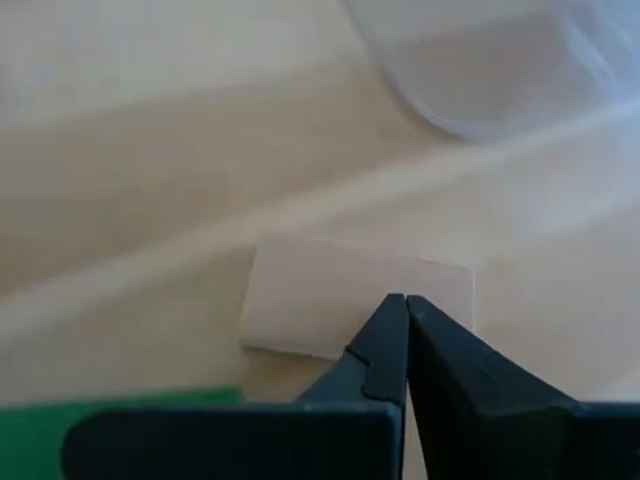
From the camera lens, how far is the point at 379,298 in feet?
0.424

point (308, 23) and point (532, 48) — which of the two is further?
point (532, 48)

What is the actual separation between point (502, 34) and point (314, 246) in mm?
127

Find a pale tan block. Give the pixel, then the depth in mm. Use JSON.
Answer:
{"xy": [316, 300], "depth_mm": 129}

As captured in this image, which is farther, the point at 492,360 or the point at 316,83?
the point at 316,83

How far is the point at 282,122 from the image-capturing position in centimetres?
15.2

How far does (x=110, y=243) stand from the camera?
0.130 metres

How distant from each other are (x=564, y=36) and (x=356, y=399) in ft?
0.661

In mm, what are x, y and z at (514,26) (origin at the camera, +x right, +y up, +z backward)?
(84, 93, -179)

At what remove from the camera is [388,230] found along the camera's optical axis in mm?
144

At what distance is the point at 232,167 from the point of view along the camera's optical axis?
14.4 cm

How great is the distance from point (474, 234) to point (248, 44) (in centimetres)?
10.2

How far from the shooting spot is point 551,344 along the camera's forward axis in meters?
0.124

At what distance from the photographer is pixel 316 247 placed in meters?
0.134

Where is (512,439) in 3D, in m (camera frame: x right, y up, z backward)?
(0.018, -0.019, -0.039)

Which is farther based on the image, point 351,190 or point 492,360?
point 351,190

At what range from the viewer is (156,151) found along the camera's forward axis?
141 mm

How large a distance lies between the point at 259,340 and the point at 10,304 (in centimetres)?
6.2
